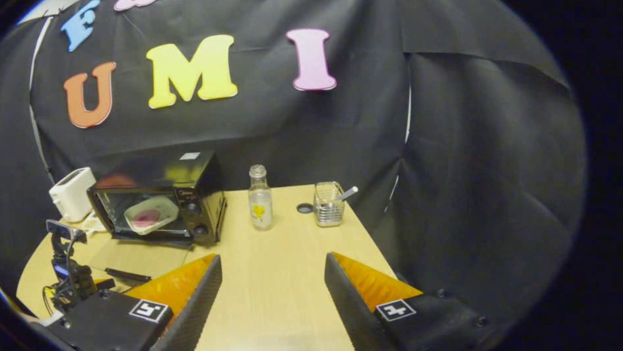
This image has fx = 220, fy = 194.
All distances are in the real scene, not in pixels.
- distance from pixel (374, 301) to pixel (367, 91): 0.83 m
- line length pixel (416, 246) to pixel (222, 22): 1.28 m
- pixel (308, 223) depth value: 0.57 m
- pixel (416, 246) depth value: 0.80 m
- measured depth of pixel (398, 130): 0.85 m
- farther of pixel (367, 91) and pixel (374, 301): pixel (367, 91)
